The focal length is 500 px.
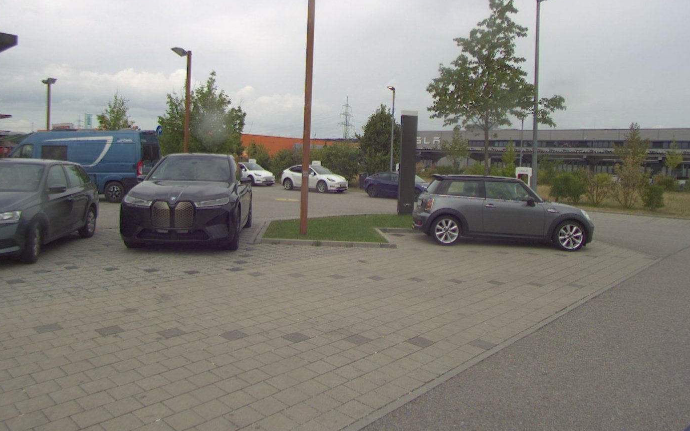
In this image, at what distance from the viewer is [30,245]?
6.63 metres

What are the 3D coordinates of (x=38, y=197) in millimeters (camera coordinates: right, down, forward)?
(-4556, -245, 7064)

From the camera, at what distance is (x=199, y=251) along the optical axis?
8208mm

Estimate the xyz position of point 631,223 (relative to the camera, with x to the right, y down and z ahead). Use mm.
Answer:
(9211, 215, 16762)

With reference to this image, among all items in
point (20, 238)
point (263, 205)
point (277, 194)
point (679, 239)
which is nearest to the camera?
point (20, 238)

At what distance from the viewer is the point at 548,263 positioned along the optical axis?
860 centimetres

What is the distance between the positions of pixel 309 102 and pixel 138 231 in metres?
4.06

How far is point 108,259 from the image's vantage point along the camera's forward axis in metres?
7.19

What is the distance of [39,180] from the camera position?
7.37 metres

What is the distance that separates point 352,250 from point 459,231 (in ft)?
8.26

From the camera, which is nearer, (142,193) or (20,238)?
(20,238)

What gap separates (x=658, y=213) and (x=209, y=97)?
18992mm

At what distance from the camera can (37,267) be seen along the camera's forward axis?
256 inches

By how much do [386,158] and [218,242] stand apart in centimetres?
2472

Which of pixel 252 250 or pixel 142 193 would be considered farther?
pixel 252 250

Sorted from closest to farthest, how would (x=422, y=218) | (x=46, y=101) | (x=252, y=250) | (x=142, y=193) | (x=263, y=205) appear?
(x=142, y=193)
(x=252, y=250)
(x=422, y=218)
(x=263, y=205)
(x=46, y=101)

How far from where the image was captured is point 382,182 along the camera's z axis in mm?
26708

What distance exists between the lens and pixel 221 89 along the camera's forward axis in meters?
20.8

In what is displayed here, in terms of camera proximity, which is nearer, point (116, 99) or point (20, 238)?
point (20, 238)

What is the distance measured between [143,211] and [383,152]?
26.1 meters

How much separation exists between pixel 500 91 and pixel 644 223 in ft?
26.1

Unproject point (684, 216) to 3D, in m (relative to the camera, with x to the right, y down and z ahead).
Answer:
(13.22, -0.02, 20.45)

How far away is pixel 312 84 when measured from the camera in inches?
383
